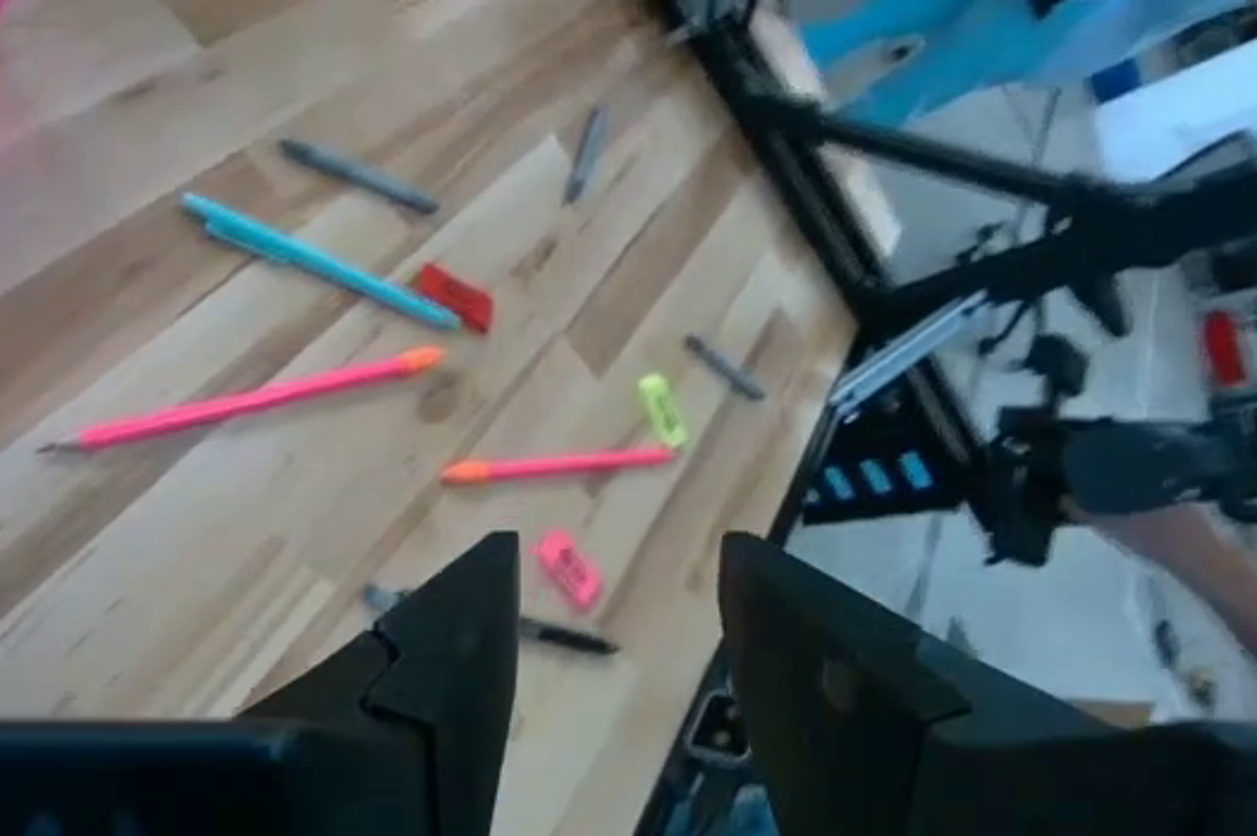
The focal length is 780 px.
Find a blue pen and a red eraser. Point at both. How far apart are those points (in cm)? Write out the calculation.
Blue pen: pixel (235, 228), depth ~ 34.9 cm
Red eraser: pixel (443, 287), depth ~ 42.1 cm
Offset across the image ~ 8.5 cm
Depth offset = 42.1 - 34.9 = 7.2 cm
Straight-line distance = sqrt(offset across the image**2 + depth offset**2) = sqrt(8.5**2 + 7.2**2) = 11.1 cm
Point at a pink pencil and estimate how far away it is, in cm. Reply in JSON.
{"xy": [118, 431], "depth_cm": 30.5}
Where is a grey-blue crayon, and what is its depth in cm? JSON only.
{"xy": [730, 371], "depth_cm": 57.7}
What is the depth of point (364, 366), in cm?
38.3
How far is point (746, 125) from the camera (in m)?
0.655
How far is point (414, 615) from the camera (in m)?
0.077
